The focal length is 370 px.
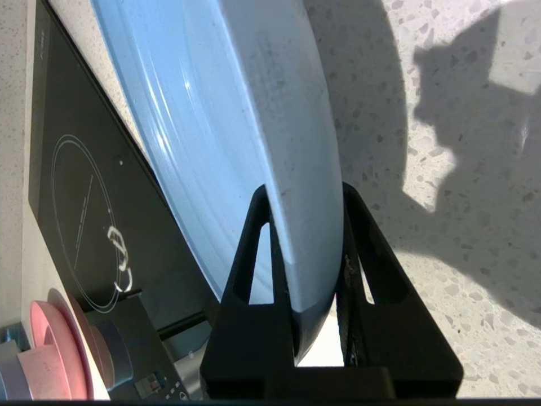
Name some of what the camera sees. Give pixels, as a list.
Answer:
- light-blue plate (227, 129)
- black induction hob (87, 225)
- speckled countertop (504, 225)

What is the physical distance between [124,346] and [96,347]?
10.9 cm

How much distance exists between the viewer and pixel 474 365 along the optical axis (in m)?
0.135

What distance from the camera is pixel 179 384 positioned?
29.9 centimetres

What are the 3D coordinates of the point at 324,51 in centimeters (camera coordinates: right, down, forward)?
(2.4, -6.8, 16.4)

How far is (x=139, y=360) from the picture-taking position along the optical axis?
35.4 cm

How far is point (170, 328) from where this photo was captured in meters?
0.296

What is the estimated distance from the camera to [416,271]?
14.7 centimetres

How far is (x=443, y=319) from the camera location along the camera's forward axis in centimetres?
14.1

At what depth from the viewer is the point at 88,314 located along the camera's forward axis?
458 mm

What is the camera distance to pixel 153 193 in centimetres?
27.9

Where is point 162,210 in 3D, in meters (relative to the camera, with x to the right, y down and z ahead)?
(-0.081, 0.006, 0.274)
